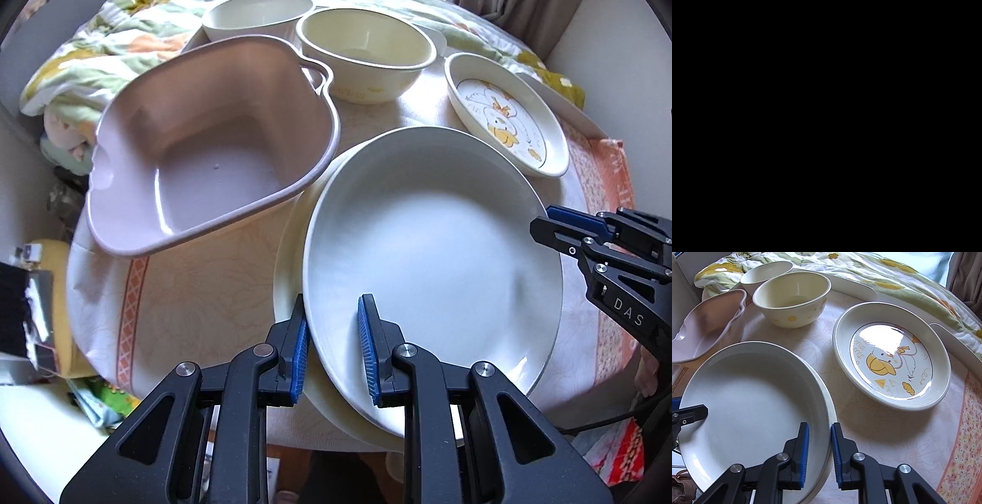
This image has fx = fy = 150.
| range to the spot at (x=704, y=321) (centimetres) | 21.6 |
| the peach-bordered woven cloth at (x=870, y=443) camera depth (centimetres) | 15.1 |
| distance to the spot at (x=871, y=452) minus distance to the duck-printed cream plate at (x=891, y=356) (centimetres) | -5.3 |
